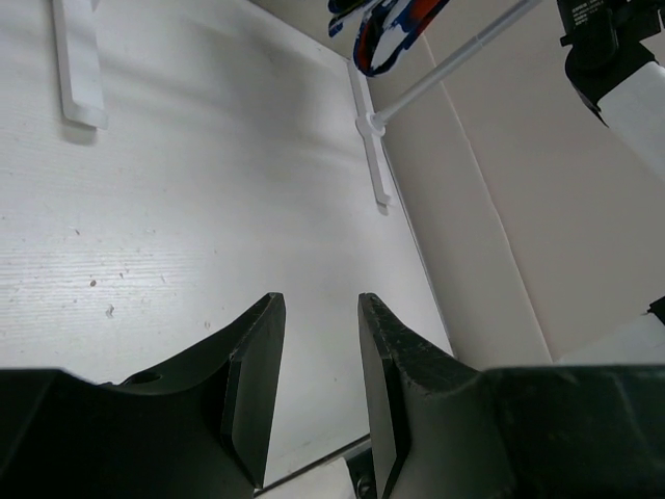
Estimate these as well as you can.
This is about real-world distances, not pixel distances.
Point (x=303, y=402) lies at a distance from point (x=7, y=239) of about 31.3 cm.
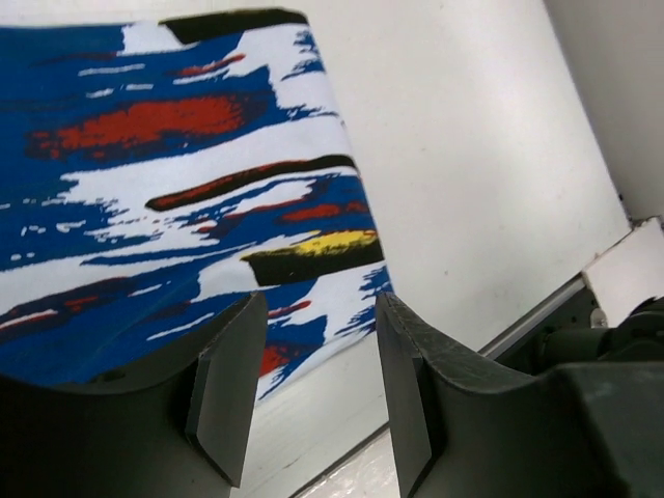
Point (x=570, y=169) lies at a distance from point (x=194, y=127) of about 42.0 cm.
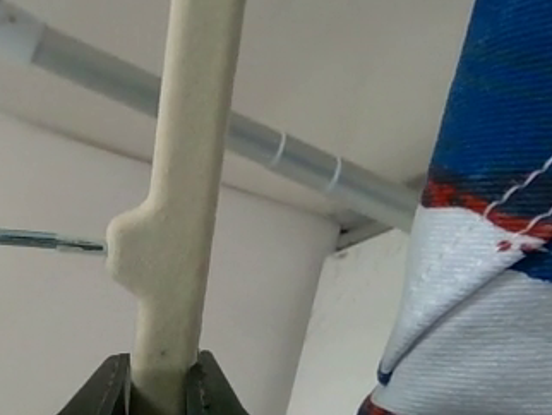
Point (x=102, y=367) lies at a distance from point (x=242, y=300) of about 84.1 cm.
